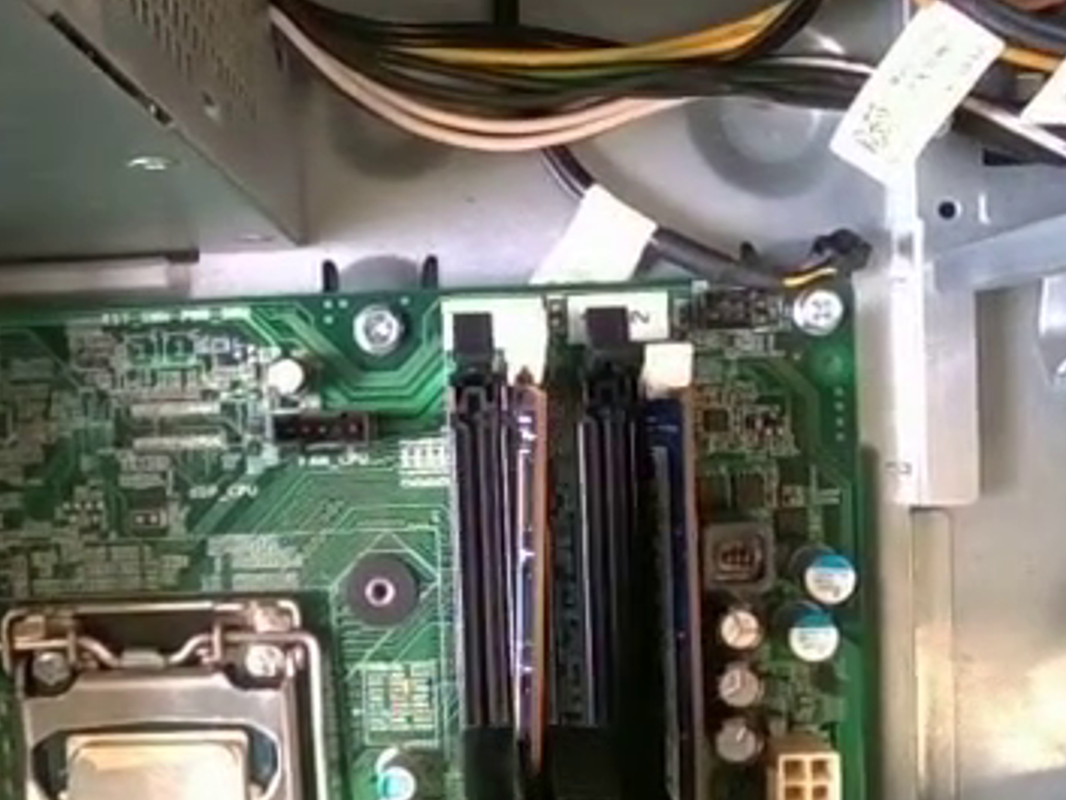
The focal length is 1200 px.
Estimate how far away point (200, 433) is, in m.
0.200
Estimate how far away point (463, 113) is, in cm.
19.1
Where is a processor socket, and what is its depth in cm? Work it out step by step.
Pixel: (176, 713)
Edges: (29, 771), (324, 739)
Size in the image = √((324 − 29)² + (771 − 739)²) = 297 px
Physical size ≈ 5.0 cm
Distance = focal length × physical size / size in the image = 1200 × 5.0 / 297 = 20.2 cm
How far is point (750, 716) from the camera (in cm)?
19.1
